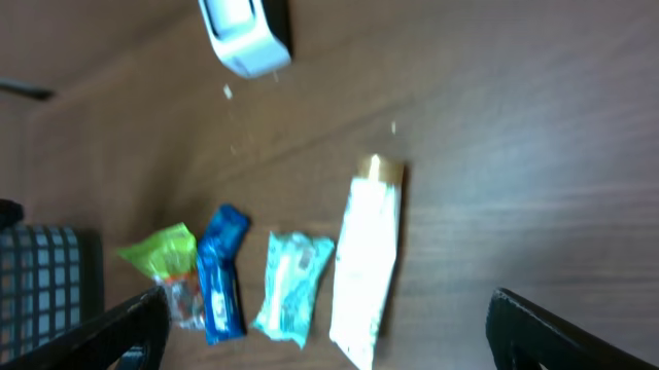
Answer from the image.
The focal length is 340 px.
### Quick one: tapping the white barcode scanner to move it farther from the white tube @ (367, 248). left or right side, as seen in the image?
right

### Gripper's leading side when heading for the white barcode scanner, camera view: right or left?
left

